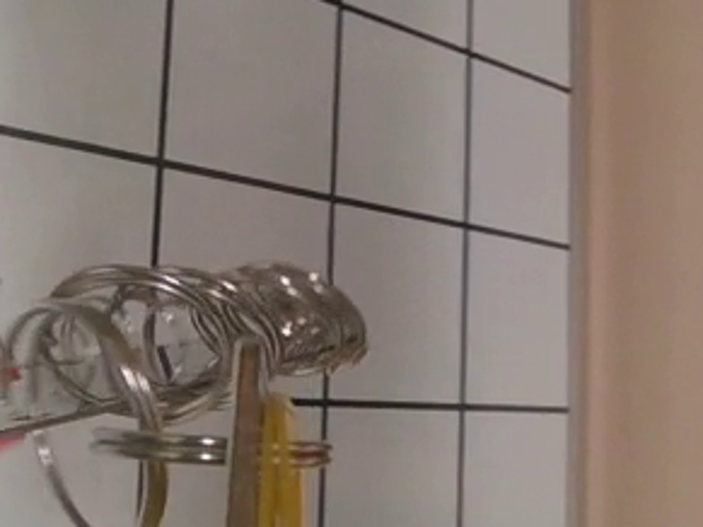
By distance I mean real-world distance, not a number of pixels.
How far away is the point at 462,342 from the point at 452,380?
0.90 inches

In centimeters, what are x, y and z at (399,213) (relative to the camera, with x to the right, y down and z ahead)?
(2.4, -2.6, 50.4)

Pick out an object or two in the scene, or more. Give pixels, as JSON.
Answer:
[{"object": "keyring", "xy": [177, 448]}]

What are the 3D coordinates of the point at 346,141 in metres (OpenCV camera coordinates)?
(-0.003, -0.061, 0.481)

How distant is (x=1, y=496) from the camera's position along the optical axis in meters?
0.34

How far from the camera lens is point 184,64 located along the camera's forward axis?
1.364ft

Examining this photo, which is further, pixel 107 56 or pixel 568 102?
pixel 568 102

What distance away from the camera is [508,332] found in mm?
559

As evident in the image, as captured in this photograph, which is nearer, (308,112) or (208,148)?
(208,148)

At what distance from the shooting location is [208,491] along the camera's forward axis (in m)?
0.41

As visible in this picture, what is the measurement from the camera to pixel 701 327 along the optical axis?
23.13 inches

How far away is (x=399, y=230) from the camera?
19.79 inches

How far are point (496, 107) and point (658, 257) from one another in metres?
0.14

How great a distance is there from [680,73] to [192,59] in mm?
340

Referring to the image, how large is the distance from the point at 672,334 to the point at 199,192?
0.33m

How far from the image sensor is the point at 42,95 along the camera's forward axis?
36.7 cm

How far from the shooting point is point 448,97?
538 millimetres
